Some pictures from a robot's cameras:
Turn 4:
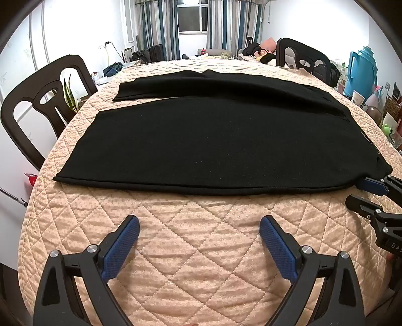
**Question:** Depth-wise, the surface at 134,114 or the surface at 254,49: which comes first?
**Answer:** It's the surface at 134,114.

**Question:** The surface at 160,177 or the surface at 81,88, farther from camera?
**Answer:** Looks like the surface at 81,88.

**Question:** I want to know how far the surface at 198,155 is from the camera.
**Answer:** Somewhere near 15.4 centimetres.

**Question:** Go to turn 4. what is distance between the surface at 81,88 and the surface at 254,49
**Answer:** ~320.2 centimetres

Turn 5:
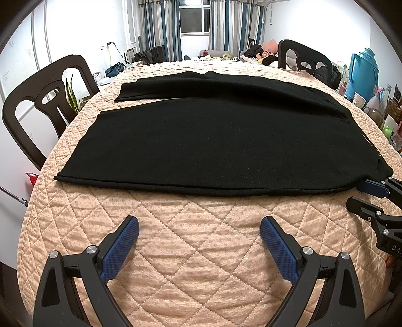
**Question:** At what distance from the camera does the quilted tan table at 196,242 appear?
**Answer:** It's about 10.4 centimetres away.

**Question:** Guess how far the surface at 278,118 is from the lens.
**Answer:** Approximately 20.3 centimetres.

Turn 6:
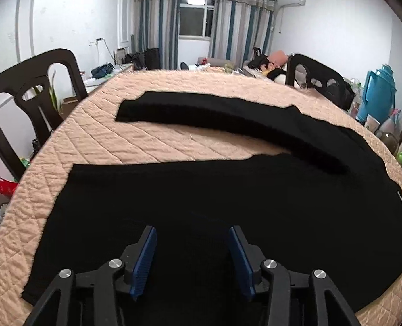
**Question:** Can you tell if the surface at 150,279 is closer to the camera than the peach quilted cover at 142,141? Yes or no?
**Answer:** Yes

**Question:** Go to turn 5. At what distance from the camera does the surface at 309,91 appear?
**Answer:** Approximately 30.9 centimetres.

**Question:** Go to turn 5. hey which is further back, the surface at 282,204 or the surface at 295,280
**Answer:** The more distant is the surface at 282,204.

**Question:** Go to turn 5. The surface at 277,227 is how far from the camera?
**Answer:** About 8.8 centimetres.

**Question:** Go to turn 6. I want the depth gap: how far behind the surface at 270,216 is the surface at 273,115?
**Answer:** By about 12.5 centimetres.

